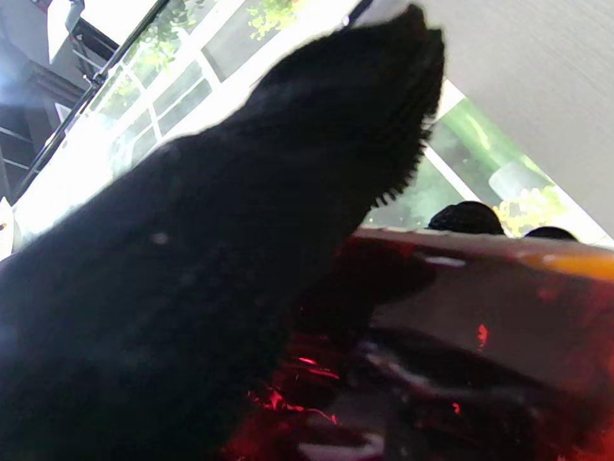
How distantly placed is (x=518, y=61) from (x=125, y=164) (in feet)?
2.877

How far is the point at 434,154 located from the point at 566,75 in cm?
23.9

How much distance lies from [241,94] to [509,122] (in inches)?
20.40

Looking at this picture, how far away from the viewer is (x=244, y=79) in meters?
0.759

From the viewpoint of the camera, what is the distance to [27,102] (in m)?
3.180

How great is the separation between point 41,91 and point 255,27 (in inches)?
137.69

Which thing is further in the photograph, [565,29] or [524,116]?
[524,116]

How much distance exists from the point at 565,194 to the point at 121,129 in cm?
99.1

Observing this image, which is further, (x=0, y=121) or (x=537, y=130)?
(x=0, y=121)

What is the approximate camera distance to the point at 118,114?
3.153 feet

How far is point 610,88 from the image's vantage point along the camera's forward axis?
0.269m

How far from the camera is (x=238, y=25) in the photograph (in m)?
0.804

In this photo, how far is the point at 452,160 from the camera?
0.526 metres

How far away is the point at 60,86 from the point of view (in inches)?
124.19

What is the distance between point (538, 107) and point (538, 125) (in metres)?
0.029

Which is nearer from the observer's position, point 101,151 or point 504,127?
point 504,127

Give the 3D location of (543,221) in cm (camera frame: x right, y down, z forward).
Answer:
(30.0, -1.0, 45.7)

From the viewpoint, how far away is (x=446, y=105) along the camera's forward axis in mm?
542

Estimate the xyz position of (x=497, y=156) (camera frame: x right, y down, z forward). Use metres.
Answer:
(0.263, -0.101, 0.500)

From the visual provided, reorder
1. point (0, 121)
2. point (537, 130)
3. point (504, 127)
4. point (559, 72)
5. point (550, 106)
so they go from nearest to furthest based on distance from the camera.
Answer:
point (559, 72)
point (550, 106)
point (537, 130)
point (504, 127)
point (0, 121)

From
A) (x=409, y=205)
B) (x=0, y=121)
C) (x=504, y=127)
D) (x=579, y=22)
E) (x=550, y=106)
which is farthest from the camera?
(x=0, y=121)

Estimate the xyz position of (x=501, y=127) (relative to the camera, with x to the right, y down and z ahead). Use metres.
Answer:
(0.257, -0.135, 0.479)

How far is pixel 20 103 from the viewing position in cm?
317.1
